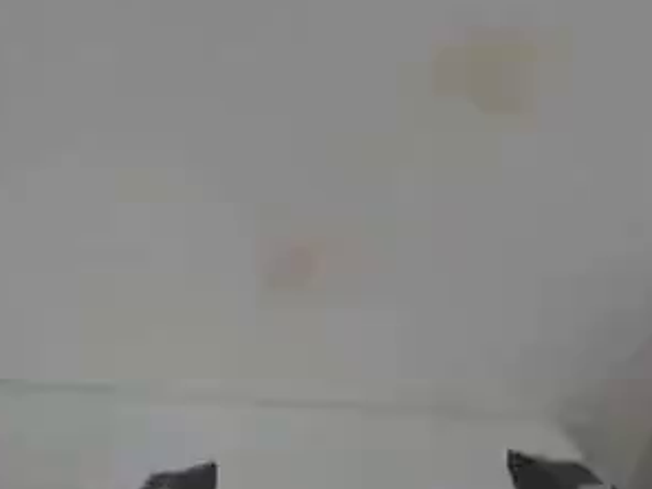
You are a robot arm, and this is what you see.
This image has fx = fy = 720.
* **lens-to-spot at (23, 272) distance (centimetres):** 67.3
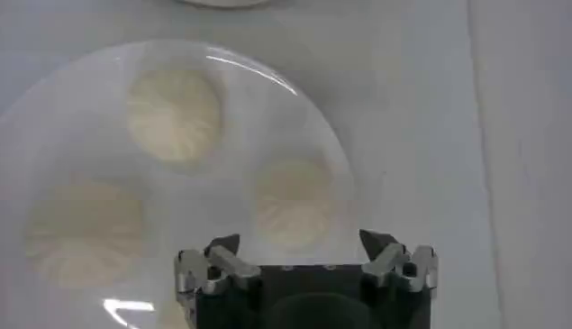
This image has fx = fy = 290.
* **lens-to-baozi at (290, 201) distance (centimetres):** 28.7
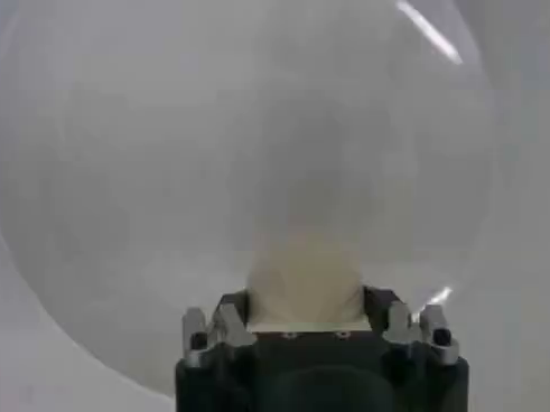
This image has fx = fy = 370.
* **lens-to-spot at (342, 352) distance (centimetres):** 12.0
